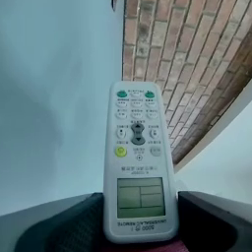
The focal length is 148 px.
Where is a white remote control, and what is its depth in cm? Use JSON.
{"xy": [138, 157], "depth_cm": 9.6}
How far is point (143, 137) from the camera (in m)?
0.102
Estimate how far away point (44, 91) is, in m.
0.122
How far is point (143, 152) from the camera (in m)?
0.098
